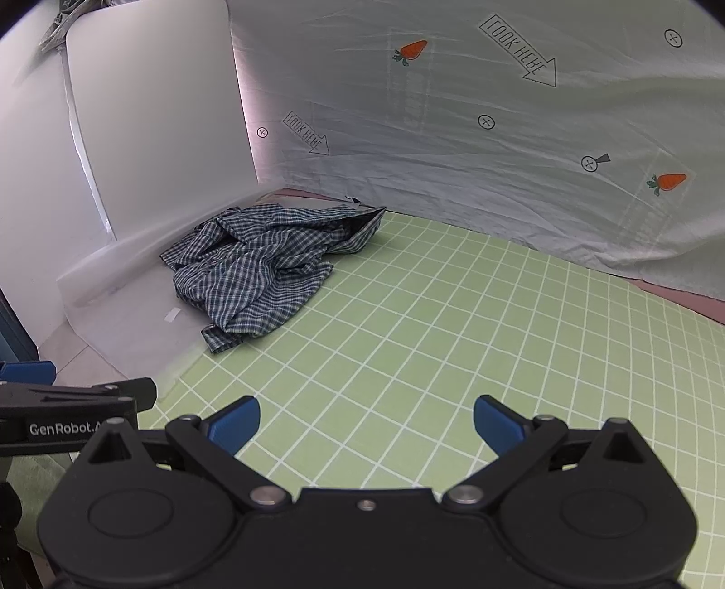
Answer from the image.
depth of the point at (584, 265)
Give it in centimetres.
49.2 centimetres.
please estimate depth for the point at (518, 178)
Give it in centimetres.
51.6 centimetres.
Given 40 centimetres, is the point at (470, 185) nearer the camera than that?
Nope.
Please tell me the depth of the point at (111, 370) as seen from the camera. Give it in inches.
14.1 inches.
